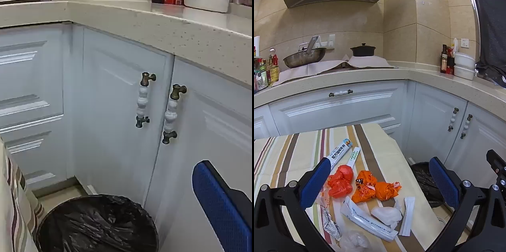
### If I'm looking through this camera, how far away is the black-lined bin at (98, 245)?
21.9 in

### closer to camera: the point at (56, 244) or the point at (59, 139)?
the point at (56, 244)

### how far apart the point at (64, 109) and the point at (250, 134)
24.6 in

